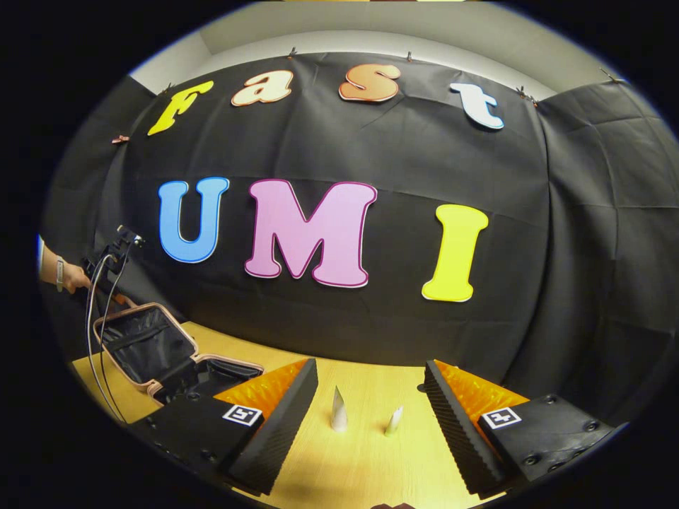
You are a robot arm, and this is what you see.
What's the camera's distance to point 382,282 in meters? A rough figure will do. approx. 0.59 m
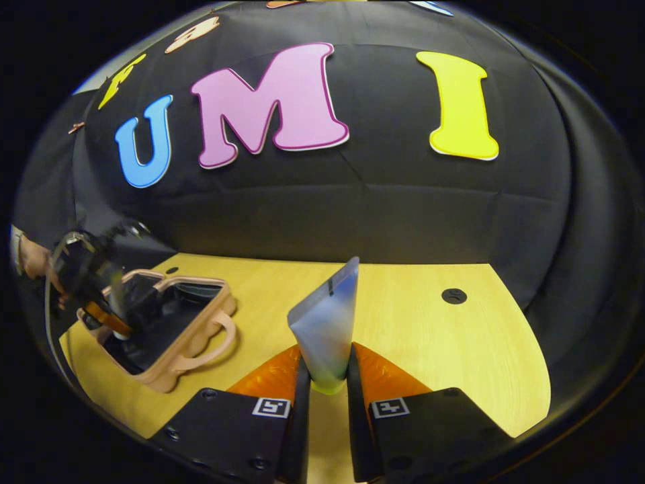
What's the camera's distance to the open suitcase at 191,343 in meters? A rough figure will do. approx. 0.27 m
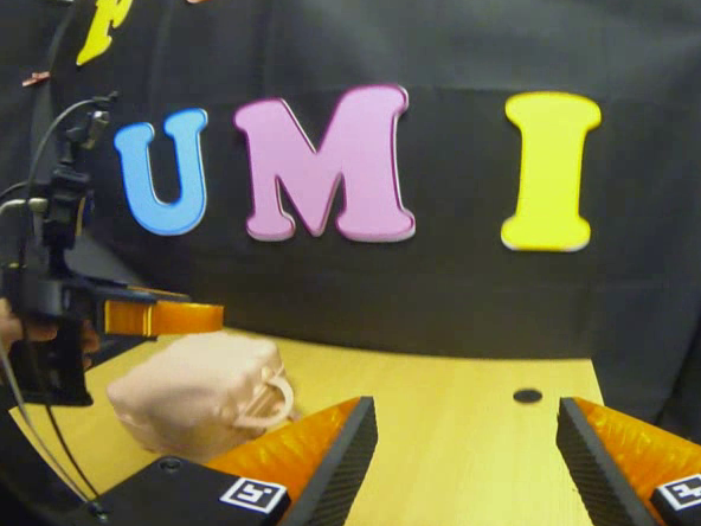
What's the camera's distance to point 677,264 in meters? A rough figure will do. approx. 0.52 m
